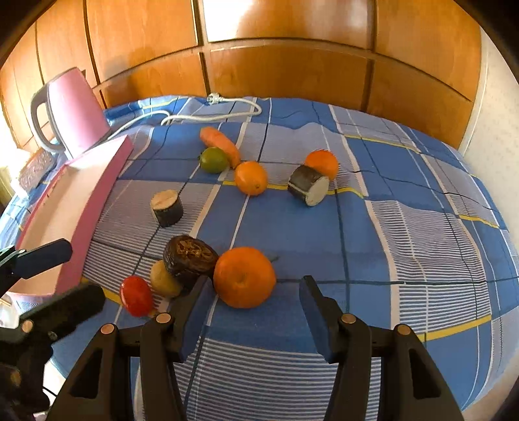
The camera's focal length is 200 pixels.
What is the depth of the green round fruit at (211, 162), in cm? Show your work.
True size ≈ 3.2 cm
Endpoints: (204, 170), (223, 151)
Apparent size = √((223 - 204)² + (170 - 151)²) = 27 px
Depth = focal length × true size / apparent size = 200 × 3.2 / 27 = 23.7 cm
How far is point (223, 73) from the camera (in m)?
0.373
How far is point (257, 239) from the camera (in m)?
0.169
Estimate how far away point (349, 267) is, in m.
0.142
